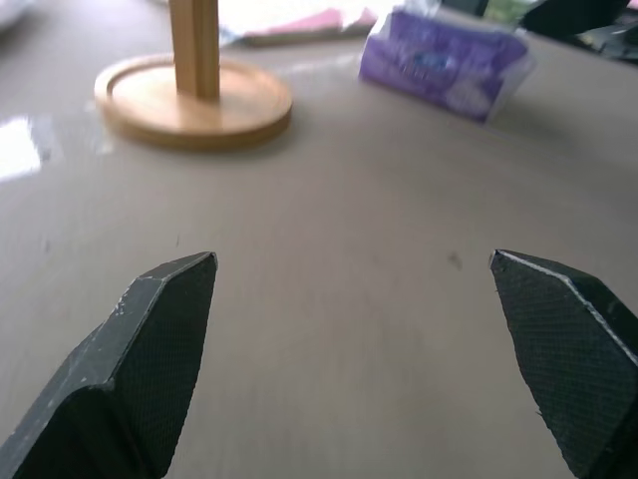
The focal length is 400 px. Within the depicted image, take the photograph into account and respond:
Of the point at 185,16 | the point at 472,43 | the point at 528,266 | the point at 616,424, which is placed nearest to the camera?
the point at 616,424

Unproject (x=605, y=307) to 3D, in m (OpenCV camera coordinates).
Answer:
(0.049, 0.011, 0.067)

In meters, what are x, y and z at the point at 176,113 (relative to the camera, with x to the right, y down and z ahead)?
(-0.096, -0.087, 0.264)

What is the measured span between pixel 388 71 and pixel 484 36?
87 mm

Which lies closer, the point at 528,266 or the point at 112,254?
the point at 528,266

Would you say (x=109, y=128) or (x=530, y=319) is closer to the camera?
(x=530, y=319)

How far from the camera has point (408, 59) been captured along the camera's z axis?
0.361 meters

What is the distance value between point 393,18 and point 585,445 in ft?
1.237

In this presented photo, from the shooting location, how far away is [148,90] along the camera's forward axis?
0.928 feet

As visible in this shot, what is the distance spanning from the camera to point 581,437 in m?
0.069

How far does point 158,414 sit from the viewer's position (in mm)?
67

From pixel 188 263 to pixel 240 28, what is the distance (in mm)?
407

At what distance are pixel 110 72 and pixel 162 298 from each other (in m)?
0.285

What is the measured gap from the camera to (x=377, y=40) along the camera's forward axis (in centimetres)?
36.3

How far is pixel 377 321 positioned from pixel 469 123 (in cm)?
26.6

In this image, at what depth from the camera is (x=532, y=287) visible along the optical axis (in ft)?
0.274

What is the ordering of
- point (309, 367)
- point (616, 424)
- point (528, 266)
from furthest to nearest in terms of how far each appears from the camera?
1. point (309, 367)
2. point (528, 266)
3. point (616, 424)

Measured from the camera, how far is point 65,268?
6.95 inches

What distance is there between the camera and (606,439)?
0.064 meters

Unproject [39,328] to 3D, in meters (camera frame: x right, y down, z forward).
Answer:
(-0.109, 0.034, 0.151)

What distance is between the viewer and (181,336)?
3.07 inches

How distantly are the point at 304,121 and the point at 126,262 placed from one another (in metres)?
0.193

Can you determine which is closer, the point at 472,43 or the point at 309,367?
the point at 309,367
